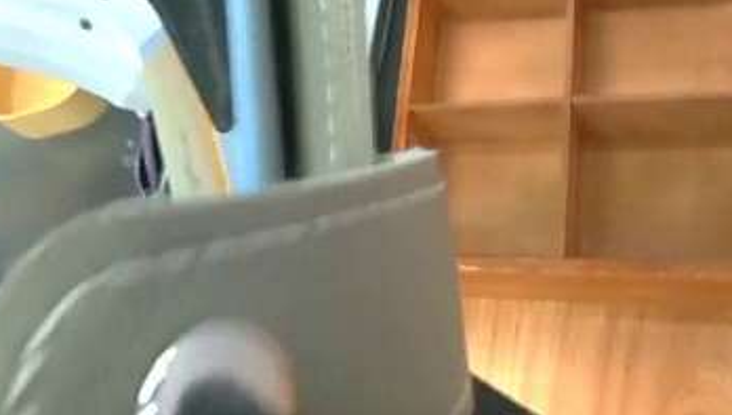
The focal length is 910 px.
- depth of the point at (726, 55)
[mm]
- I'd estimate 494 millimetres.
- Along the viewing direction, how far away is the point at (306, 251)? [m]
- About 0.07 metres from the camera.
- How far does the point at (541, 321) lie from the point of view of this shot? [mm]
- 476 millimetres, roughly.
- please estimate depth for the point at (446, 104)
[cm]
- 48 centimetres.
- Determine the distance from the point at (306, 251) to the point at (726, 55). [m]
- I'd say 0.47 metres.
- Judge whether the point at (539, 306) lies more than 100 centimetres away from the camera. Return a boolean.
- False
